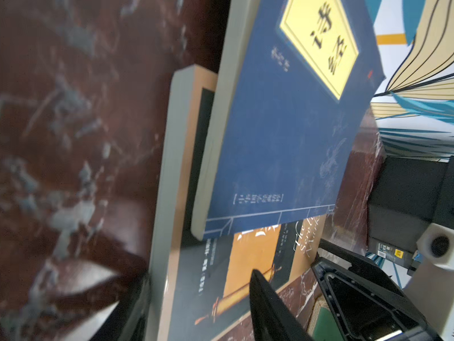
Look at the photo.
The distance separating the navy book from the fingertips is 0.12 metres.
